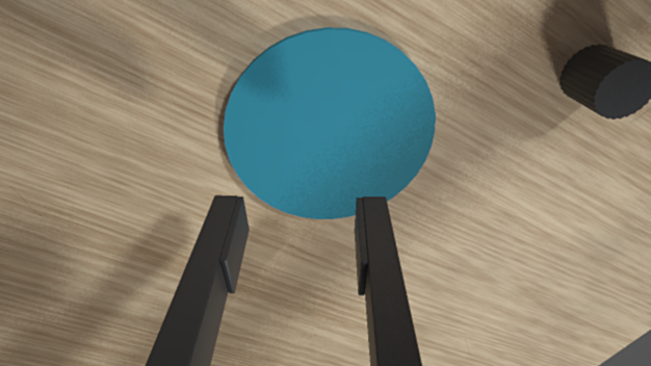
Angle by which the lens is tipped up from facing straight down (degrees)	35 degrees
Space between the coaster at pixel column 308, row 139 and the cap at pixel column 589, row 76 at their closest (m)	0.051 meters
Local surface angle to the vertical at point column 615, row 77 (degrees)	89 degrees
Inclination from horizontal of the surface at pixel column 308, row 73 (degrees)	0 degrees
